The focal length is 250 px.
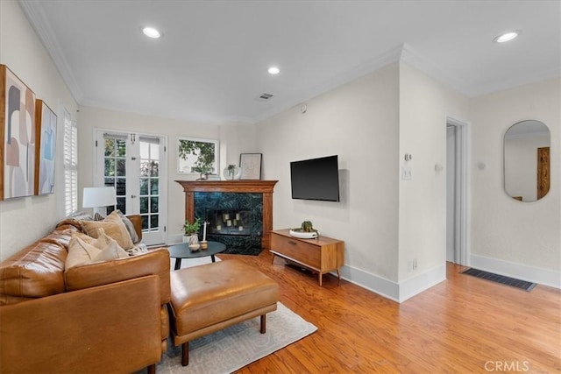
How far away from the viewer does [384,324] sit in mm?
2180

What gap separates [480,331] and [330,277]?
156cm

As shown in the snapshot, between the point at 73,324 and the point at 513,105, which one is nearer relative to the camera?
the point at 73,324

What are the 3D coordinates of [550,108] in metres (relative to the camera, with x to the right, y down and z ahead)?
(3.26, -0.95, 2.98)

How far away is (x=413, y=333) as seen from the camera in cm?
205

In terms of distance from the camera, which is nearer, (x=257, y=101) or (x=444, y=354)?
(x=444, y=354)

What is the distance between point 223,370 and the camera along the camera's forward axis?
1627 mm

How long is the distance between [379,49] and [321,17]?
0.81 meters

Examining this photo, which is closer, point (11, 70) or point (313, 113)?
point (11, 70)

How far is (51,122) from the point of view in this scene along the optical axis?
2.44 metres

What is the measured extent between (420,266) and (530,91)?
264cm

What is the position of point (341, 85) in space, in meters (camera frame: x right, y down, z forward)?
(0.79, -1.31, 3.19)

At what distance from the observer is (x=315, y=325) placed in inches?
84.9

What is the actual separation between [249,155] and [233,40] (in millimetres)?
2786

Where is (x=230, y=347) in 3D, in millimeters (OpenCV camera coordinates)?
(-374, 1210, 1860)

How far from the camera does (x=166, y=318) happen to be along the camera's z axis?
1536mm

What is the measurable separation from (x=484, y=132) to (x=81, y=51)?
5129mm

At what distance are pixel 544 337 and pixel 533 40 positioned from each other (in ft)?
8.72

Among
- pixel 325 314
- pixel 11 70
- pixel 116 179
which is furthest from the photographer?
pixel 116 179

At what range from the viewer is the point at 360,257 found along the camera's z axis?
9.76 ft

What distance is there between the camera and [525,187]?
3156 millimetres

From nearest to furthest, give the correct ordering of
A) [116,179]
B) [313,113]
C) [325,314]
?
[325,314]
[313,113]
[116,179]

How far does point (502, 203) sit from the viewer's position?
3.35m
